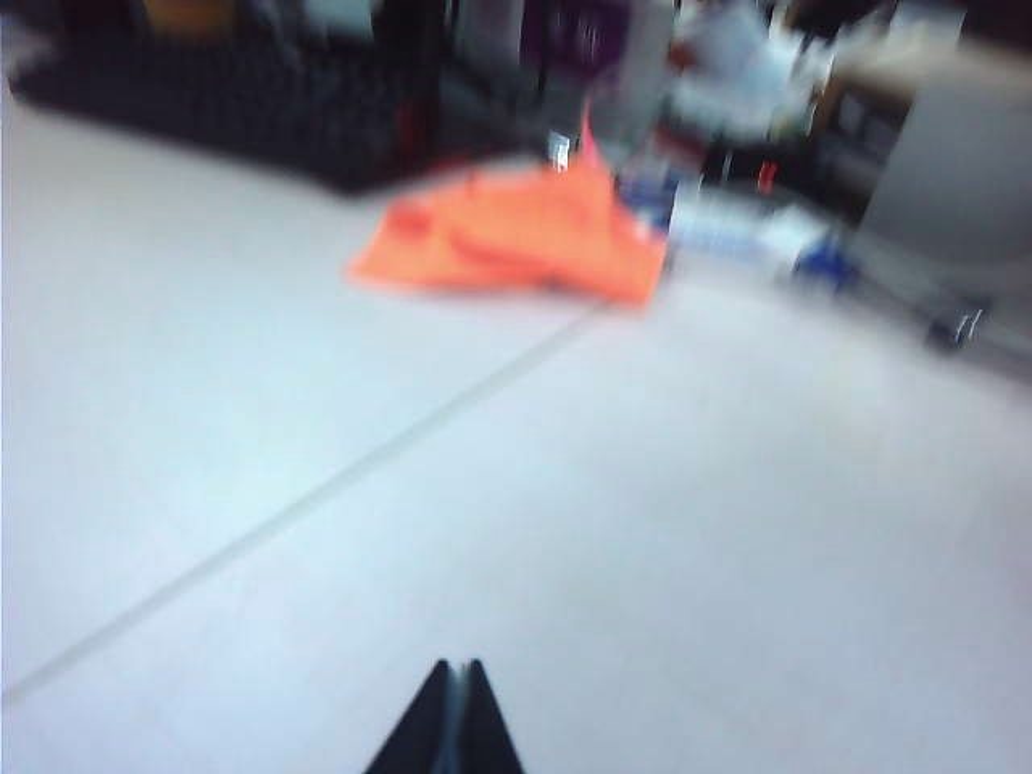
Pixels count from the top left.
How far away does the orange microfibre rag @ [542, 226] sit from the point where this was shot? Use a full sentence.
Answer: The distance between the lens and the orange microfibre rag @ [542, 226] is 53 cm.
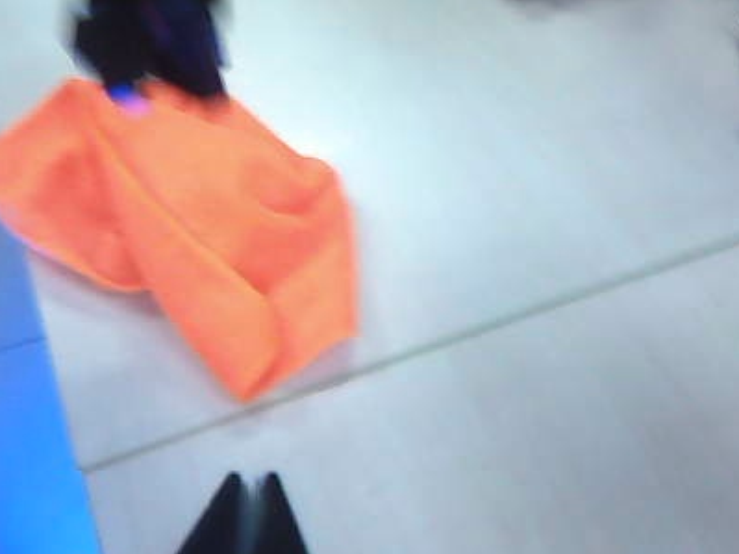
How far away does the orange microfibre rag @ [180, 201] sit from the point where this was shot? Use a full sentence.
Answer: The distance between the lens and the orange microfibre rag @ [180, 201] is 44 cm.
